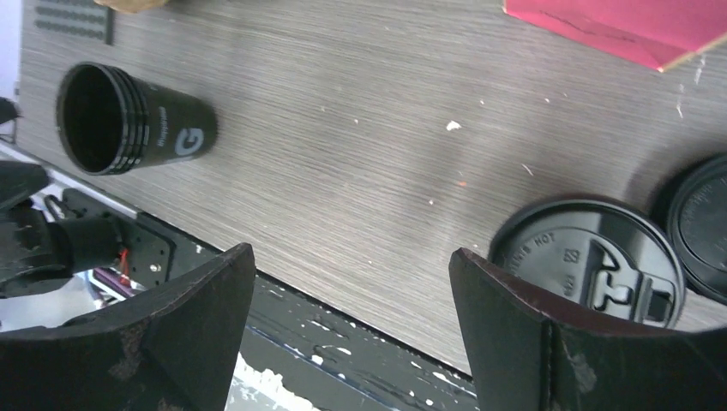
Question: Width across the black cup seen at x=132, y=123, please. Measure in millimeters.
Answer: To grasp the black cup seen at x=132, y=123, the gripper must open about 71 mm.

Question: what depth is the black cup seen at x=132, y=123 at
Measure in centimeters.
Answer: The camera sees the black cup seen at x=132, y=123 at a depth of 28.5 cm.

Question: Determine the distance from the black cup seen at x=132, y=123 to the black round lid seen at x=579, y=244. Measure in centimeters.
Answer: The Euclidean distance from the black cup seen at x=132, y=123 to the black round lid seen at x=579, y=244 measures 31.3 cm.

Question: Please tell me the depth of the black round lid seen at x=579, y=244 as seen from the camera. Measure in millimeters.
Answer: In this image, the depth of the black round lid seen at x=579, y=244 is roughly 177 mm.

